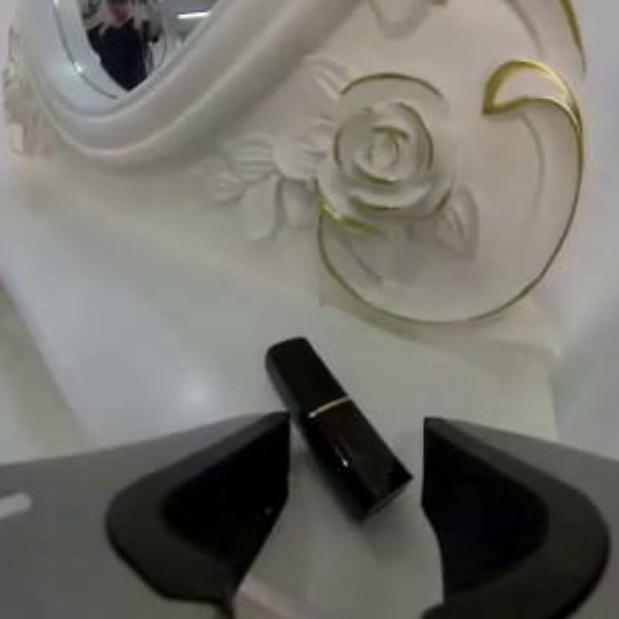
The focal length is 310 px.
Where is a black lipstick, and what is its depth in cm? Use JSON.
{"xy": [362, 471], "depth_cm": 8.3}
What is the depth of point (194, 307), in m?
0.169
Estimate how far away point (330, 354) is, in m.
0.149
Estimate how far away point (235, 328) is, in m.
0.162
